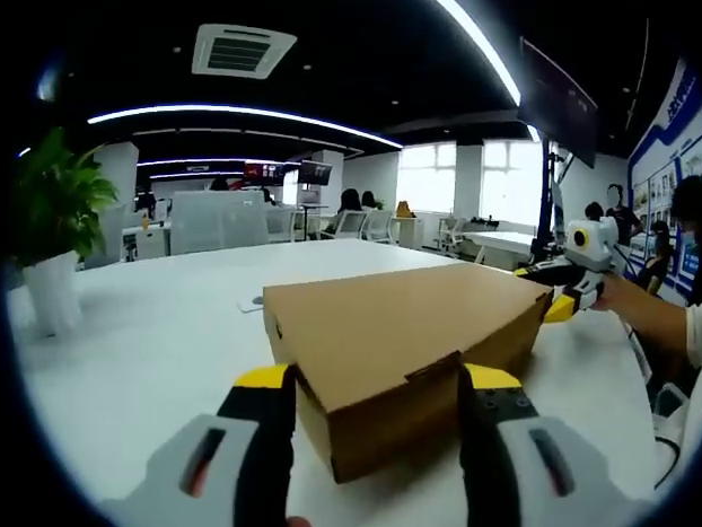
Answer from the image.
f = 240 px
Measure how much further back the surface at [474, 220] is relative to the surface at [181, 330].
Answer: Approximately 389.0 centimeters.
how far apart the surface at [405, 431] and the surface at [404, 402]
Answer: Approximately 3.6 centimeters.
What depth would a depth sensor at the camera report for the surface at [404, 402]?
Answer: Approximately 10.1 centimeters.
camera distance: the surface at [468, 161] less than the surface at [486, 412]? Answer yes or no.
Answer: No.
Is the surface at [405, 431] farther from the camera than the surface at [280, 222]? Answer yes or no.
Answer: No.
